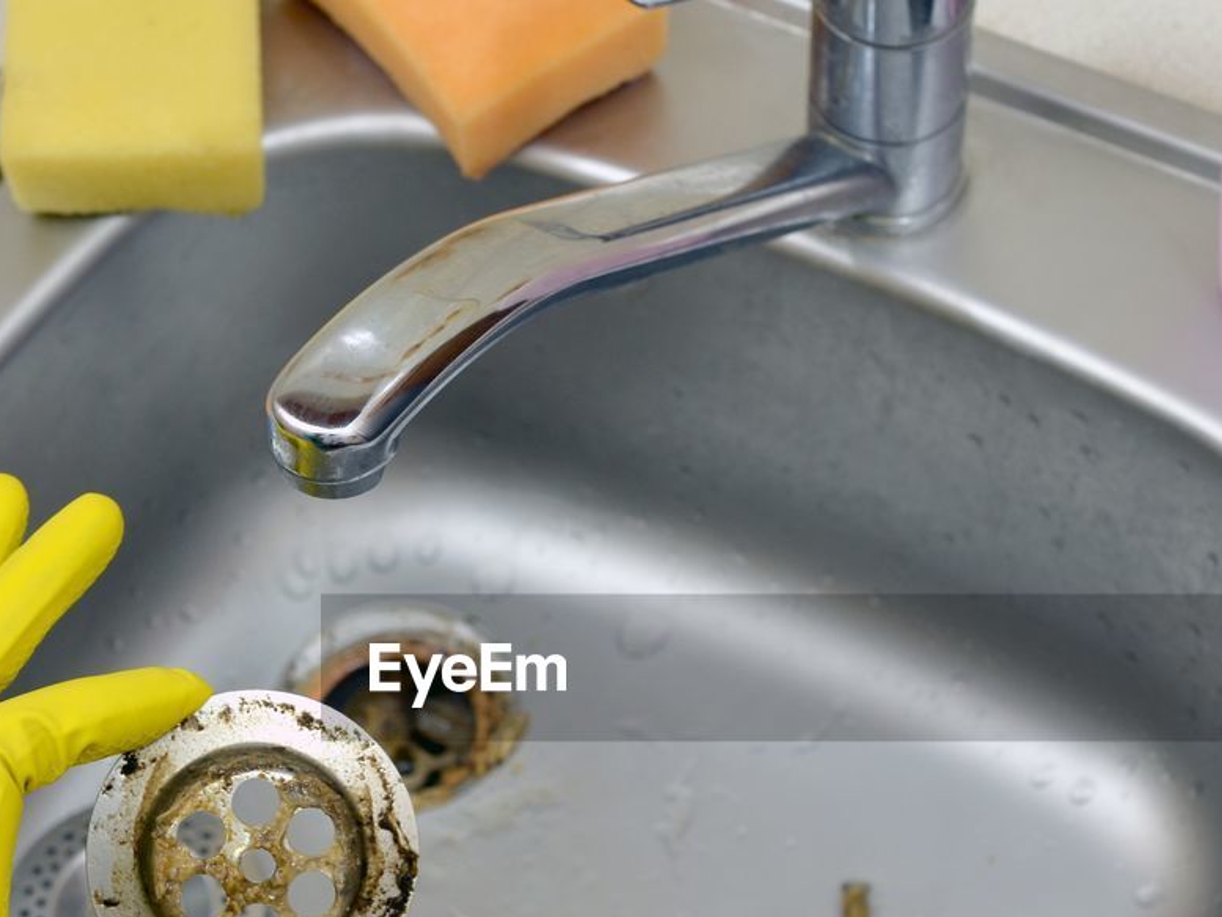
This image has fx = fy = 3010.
### From this vantage point, how far off is the curved faucet spout? Roughly is fine.
Roughly 70 centimeters

